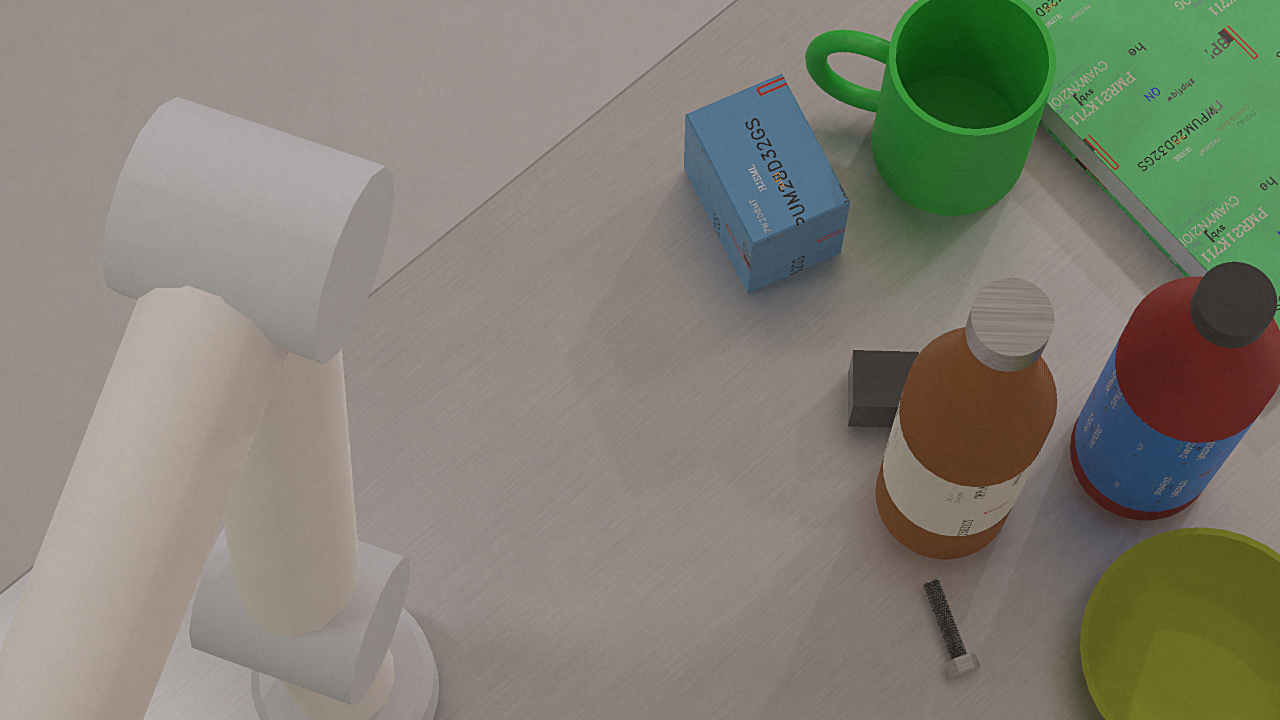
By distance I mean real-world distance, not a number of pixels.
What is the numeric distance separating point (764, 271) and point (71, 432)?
3.466ft

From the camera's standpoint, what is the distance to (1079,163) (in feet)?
3.866

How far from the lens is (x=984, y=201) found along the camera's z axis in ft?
3.811

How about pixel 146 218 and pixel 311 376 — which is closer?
pixel 146 218

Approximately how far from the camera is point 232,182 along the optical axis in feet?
2.278

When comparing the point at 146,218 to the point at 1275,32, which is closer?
the point at 146,218

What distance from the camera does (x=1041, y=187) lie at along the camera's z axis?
117.6 cm

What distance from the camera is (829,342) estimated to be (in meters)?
1.151

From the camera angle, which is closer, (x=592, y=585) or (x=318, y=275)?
(x=318, y=275)

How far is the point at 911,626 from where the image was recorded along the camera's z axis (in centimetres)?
110.8

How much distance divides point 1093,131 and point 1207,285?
0.223m

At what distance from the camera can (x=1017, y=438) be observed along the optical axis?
0.975 m

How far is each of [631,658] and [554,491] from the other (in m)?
0.083

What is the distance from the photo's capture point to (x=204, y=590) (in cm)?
92.1

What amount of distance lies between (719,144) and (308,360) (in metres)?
0.399

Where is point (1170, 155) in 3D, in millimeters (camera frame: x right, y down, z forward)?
(242, -93, 1155)

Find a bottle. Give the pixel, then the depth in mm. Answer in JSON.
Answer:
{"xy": [1178, 392], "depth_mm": 985}

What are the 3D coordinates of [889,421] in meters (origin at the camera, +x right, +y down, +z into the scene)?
(0.111, 0.027, 1.130)
